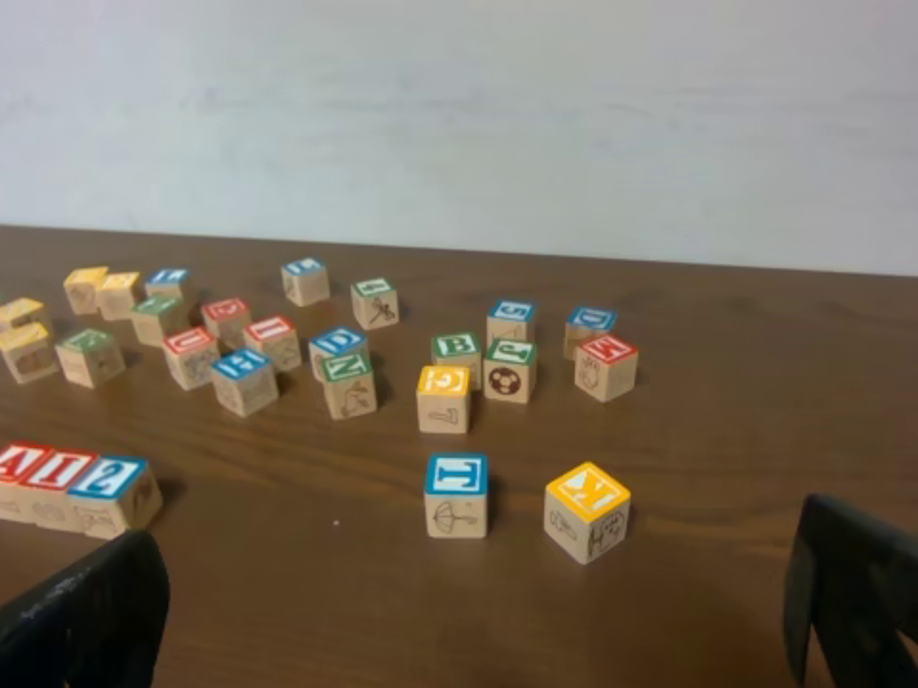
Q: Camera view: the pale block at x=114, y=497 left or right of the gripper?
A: Left.
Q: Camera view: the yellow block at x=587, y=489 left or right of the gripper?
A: Right.
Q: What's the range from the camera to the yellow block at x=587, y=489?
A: Approximately 0.298 metres.
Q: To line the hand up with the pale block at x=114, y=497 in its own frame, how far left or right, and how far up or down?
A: Left: 0.171 metres, then down: 0.125 metres.
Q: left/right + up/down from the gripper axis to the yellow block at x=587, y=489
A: Right: 0.060 metres, then down: 0.117 metres.
